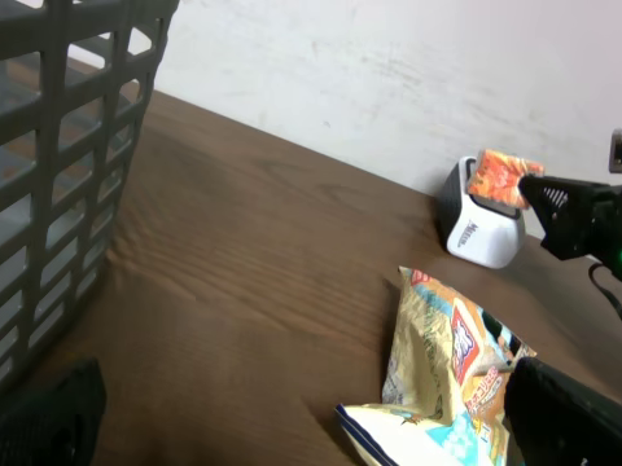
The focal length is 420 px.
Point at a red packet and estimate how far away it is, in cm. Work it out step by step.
Location: (502, 168)
Edge pixels: (499, 201), (512, 155)
Size in the image = sqrt((512 - 499)**2 + (201 - 155)**2) = 48 px
Physical size ~ 5.5 cm
Distance = focal length * physical size / size in the image = 420 * 5.5 / 48 = 48.1 cm
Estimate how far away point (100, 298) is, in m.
0.295
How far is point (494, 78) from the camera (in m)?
0.544
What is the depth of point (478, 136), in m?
0.587
